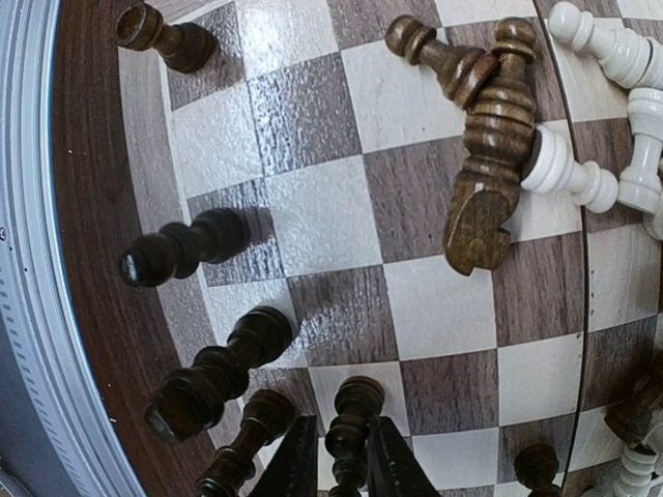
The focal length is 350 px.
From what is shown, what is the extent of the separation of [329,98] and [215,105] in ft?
0.121

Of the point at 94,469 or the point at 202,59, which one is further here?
the point at 94,469

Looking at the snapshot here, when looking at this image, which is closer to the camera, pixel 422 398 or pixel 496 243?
pixel 496 243

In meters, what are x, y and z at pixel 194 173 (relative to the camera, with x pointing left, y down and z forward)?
(0.046, -0.023, 0.106)

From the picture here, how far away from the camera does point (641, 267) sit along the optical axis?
0.254 feet

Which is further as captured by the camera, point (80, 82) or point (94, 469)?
point (94, 469)

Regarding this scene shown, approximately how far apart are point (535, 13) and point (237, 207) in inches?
4.15

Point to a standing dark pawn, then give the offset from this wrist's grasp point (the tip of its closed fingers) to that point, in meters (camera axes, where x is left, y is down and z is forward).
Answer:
(354,409), offset (-0.004, -0.006, 0.004)

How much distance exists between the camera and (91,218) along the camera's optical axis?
154mm

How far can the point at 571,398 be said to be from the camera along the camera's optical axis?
89 mm

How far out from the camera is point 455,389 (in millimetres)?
98

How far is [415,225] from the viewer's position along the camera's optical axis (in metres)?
0.092

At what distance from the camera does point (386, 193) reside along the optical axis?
0.093m

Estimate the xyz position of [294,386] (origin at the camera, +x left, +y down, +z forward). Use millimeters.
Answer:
(14, 48, 112)

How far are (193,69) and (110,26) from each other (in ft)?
0.317

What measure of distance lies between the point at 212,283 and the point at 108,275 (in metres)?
0.091

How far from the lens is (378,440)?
0.257ft

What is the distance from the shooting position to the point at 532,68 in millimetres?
76
